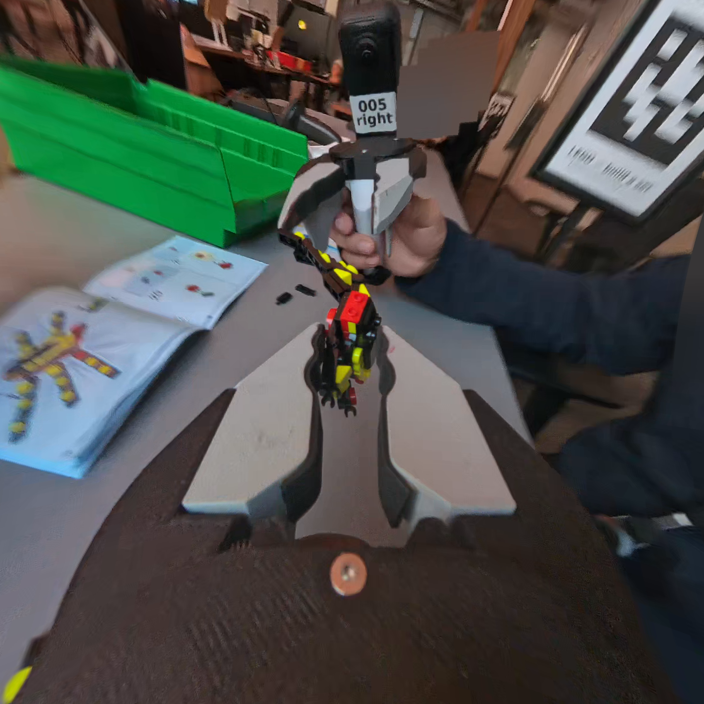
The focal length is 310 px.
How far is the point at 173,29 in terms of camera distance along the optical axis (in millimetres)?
708

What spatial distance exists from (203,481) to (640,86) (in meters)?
0.798

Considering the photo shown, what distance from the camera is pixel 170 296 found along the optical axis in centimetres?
26.1

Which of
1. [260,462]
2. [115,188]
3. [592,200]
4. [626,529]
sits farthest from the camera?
[592,200]

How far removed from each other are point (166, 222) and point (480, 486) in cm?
40.8

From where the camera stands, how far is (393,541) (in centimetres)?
16.8

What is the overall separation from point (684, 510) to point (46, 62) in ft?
2.421

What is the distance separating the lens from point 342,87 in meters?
4.056

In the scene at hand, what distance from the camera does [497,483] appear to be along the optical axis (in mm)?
67

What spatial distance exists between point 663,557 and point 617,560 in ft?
0.087

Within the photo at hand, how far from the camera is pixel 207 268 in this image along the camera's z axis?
314 millimetres

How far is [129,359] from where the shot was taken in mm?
189

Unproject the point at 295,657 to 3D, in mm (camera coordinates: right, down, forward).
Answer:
(-8, 41, 41)

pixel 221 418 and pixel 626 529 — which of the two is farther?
pixel 626 529

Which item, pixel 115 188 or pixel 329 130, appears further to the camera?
pixel 329 130

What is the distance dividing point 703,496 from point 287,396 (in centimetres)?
28.8

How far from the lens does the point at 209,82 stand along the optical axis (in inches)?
32.83

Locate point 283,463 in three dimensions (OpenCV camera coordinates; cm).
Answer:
(-1.6, 2.6, 7.1)

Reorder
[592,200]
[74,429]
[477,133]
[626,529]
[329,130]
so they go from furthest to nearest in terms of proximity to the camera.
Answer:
[477,133] > [329,130] > [592,200] > [626,529] > [74,429]

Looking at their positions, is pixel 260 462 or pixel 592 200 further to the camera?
pixel 592 200

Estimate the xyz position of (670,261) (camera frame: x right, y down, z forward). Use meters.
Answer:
(0.333, -0.094, 0.328)

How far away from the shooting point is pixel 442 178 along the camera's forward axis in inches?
37.50

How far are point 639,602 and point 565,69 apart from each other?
7011 mm
